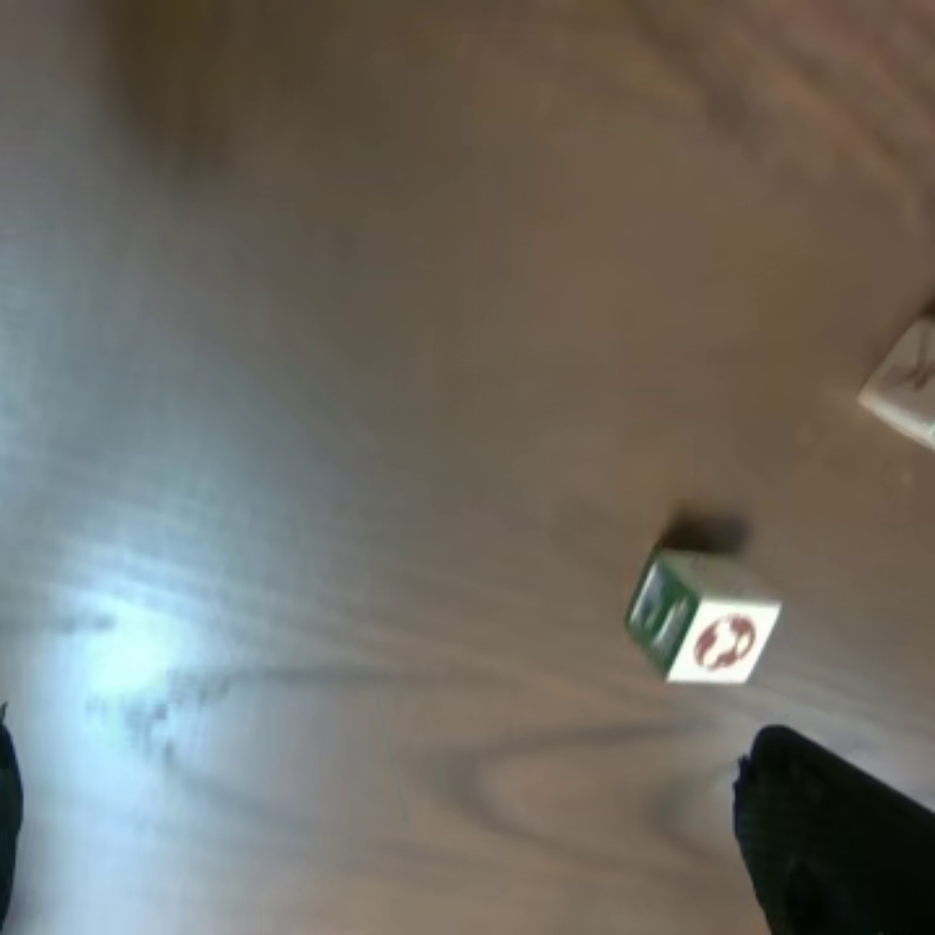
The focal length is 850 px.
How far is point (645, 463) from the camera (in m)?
0.258
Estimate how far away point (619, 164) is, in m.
0.216
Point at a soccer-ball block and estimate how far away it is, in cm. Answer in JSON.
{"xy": [705, 611], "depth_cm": 24.9}
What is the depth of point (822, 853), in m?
0.078
